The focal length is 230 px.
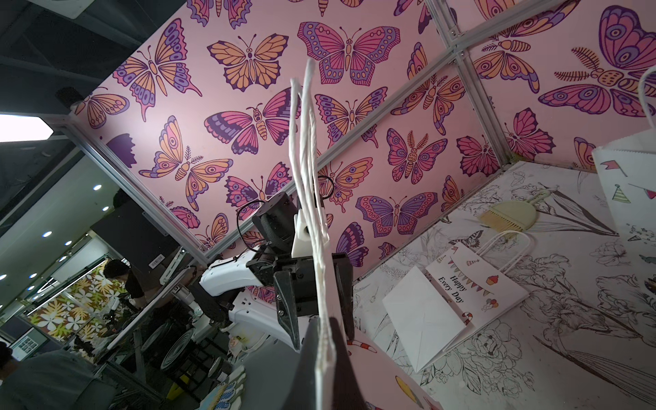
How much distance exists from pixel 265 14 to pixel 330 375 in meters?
0.794

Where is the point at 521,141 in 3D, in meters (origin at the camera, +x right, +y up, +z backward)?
(0.618, 0.171, -0.711)

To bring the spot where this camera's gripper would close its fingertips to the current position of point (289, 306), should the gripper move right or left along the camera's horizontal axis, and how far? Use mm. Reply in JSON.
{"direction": "left", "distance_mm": 37}

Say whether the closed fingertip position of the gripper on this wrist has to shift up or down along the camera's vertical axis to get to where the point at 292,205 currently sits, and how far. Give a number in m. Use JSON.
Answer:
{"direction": "up", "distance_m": 0.044}

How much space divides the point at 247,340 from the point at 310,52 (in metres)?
0.963

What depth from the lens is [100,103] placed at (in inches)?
25.77

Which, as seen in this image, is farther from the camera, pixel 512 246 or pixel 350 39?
pixel 350 39

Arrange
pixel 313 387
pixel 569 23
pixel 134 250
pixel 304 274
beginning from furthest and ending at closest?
1. pixel 134 250
2. pixel 569 23
3. pixel 304 274
4. pixel 313 387

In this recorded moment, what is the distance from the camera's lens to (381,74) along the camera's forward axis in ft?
2.309

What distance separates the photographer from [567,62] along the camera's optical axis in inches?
19.07

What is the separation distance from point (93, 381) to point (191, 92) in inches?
99.63

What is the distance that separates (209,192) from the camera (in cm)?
75.0

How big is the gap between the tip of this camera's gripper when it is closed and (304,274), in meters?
0.199

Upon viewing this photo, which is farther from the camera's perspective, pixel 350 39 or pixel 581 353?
pixel 350 39

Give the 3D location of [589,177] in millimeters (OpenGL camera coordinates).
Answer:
(634, 52, -544)

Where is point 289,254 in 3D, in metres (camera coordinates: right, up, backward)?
(-0.051, -0.078, -0.365)

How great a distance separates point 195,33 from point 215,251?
1.999 ft

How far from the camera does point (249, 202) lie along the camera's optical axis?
77.0 centimetres

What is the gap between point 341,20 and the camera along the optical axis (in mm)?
657

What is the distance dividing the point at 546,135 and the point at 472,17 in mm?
357

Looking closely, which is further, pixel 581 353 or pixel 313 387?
pixel 581 353

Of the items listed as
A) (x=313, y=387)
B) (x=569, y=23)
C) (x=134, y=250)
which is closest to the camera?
(x=313, y=387)

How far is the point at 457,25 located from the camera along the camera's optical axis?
65.2cm

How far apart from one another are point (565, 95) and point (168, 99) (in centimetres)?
101.9

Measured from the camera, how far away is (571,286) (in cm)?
41.9

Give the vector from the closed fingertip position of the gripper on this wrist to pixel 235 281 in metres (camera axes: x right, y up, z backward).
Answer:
(-0.167, -0.094, -0.350)

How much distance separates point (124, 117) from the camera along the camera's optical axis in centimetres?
67.1
